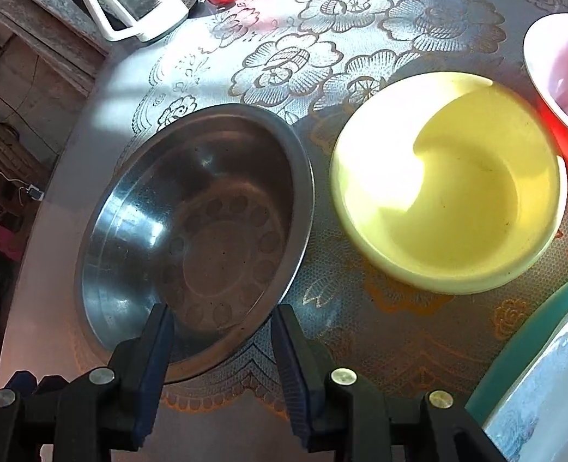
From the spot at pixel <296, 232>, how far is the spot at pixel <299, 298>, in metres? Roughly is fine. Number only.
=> 0.06
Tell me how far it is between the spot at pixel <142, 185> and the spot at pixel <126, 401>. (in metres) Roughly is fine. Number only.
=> 0.19
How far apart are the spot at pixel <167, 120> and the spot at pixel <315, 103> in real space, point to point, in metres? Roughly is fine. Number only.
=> 0.18
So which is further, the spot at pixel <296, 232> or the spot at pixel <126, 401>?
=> spot at pixel <296, 232>
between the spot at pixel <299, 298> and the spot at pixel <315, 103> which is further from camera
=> spot at pixel <315, 103>
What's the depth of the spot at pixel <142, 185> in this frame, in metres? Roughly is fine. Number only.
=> 0.23
